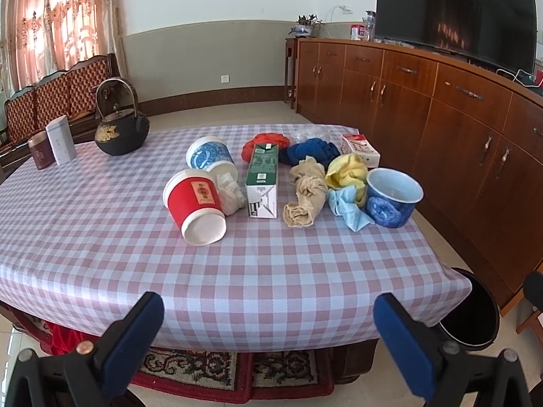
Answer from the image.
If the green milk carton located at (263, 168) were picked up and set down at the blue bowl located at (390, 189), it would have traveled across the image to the right.
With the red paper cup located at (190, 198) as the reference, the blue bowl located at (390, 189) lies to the right in the picture.
